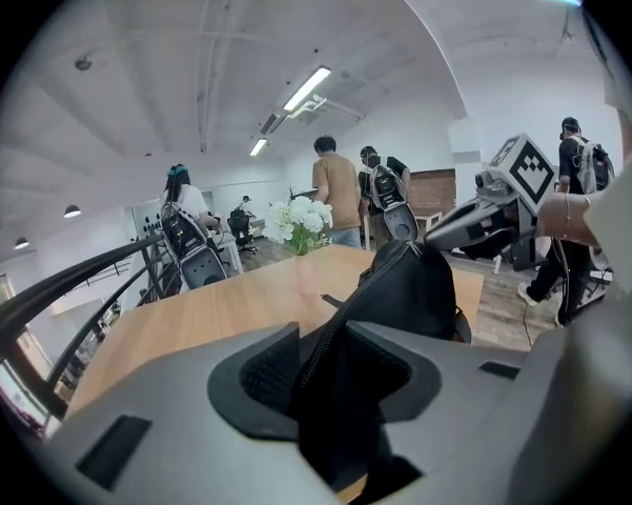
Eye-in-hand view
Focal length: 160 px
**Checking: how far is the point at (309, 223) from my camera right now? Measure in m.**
About 0.34 meters

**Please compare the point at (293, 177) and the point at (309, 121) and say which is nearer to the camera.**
The point at (309, 121)

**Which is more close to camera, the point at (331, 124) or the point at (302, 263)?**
The point at (302, 263)

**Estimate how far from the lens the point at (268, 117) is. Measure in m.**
About 3.22 meters

